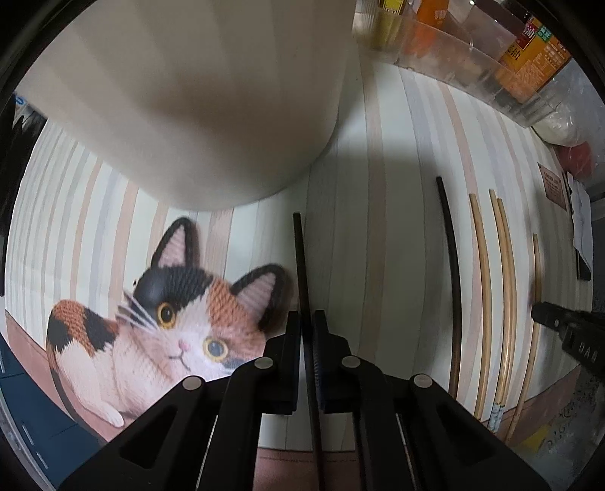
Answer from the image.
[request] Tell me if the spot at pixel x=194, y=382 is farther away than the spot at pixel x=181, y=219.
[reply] No
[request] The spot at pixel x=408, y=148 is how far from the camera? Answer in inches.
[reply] Around 5.7 inches
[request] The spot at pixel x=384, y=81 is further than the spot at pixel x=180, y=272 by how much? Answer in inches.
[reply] Around 0.9 inches
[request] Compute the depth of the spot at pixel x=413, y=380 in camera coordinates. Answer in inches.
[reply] Around 2.6 inches
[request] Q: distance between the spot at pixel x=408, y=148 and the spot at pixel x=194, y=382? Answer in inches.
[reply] Around 7.4 inches
